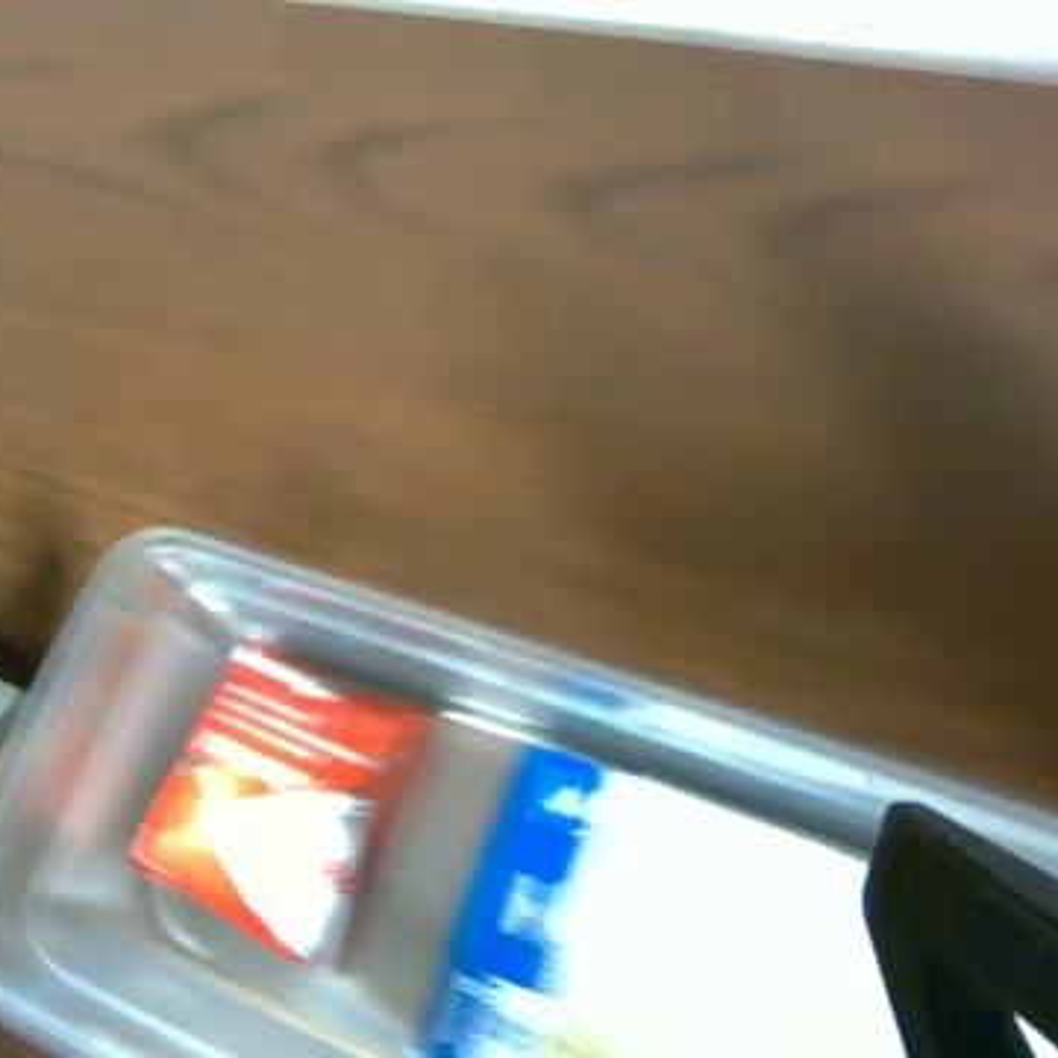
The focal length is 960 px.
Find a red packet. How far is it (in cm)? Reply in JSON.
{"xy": [280, 783], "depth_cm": 30.0}
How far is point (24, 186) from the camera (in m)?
0.470
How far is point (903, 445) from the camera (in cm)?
35.7
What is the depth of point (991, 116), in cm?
40.3
